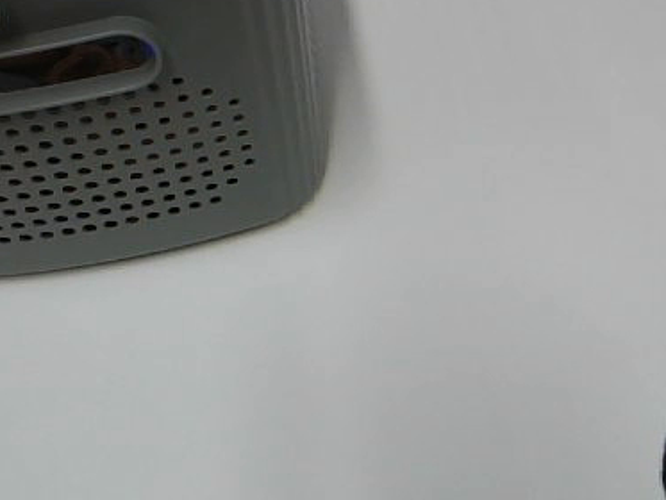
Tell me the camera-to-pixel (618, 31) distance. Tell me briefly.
Its depth is about 0.524 meters.

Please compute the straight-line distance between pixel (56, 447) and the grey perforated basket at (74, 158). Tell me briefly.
~0.129 meters

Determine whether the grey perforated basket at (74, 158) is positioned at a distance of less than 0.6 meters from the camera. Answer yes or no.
yes

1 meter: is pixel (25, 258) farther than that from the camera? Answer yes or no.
no

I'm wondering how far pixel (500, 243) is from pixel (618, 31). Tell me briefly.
I'd say 0.175 meters.

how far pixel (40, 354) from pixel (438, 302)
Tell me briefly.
It's about 0.193 meters.

